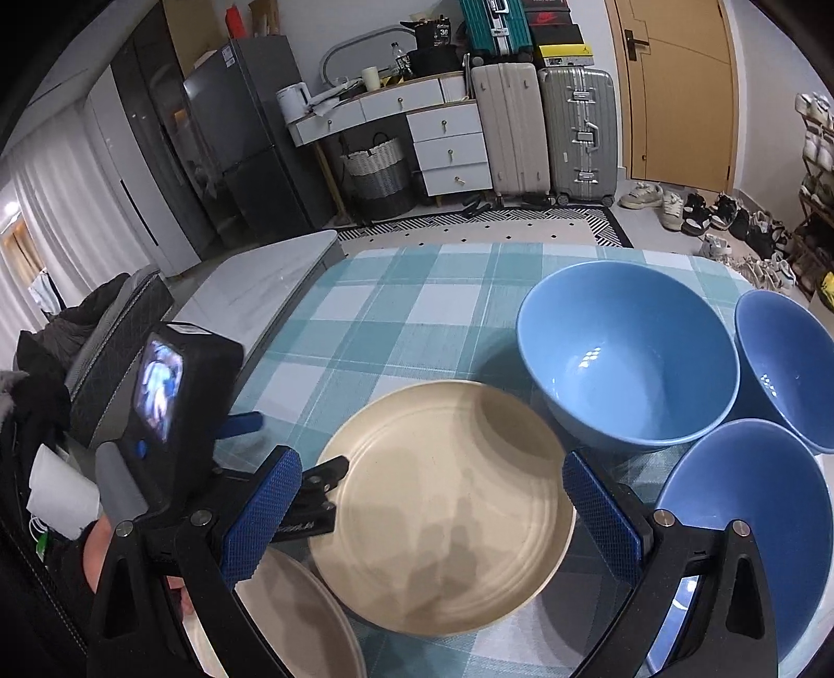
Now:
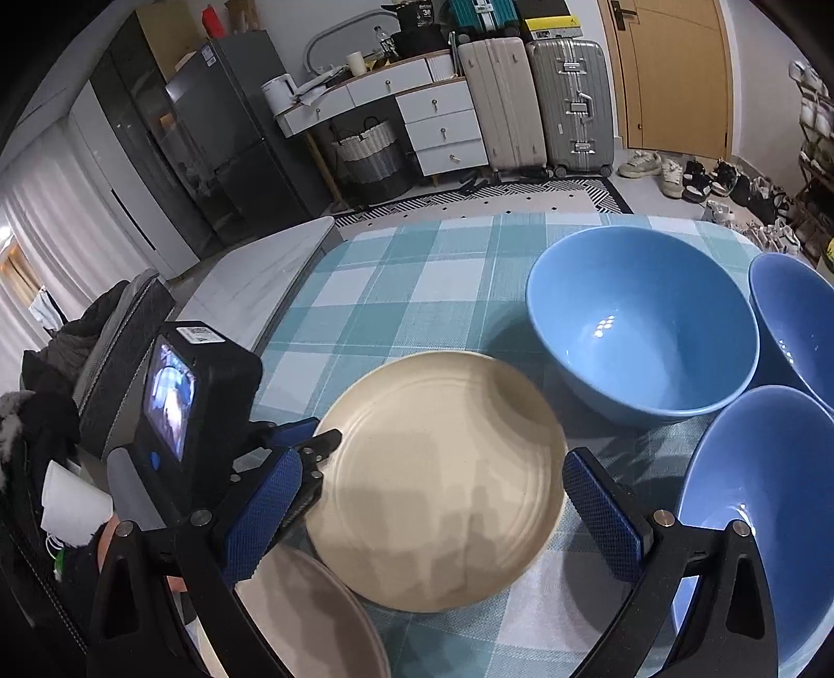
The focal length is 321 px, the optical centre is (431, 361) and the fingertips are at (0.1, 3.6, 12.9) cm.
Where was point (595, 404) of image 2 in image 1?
[577, 432]
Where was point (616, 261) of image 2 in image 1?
[607, 294]
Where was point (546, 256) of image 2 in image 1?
[540, 287]
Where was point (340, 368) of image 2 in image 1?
[334, 383]
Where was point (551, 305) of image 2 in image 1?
[541, 334]
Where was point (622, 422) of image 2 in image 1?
[603, 449]
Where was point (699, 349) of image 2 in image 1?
[681, 382]
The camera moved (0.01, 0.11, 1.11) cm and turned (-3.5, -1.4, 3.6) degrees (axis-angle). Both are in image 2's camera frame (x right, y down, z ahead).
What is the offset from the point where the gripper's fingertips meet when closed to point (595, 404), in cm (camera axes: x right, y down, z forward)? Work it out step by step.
Match in image 1: (577, 432)
Lens distortion: too large to triangulate
Estimated depth ~ 17.1 cm
Right of the camera ~ 9.7 cm
Down from the camera ~ 2.5 cm
Offset = (right, down, depth) - fingertips = (9.7, 2.5, 17.1) - (0.1, 3.6, 12.9) = (9.6, -1.1, 4.2) cm
Between the fingers? no
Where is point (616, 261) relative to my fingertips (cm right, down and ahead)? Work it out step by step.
Match in image 1: (607, 294)
Lens distortion: too large to triangulate
Estimated depth ~ 21.9 cm
Right of the camera ~ 14.9 cm
Down from the camera ~ -8.1 cm
Offset = (right, down, depth) - fingertips = (14.9, -8.1, 21.9) - (0.1, 3.6, 12.9) = (14.8, -11.7, 9.0) cm
Between the fingers? no
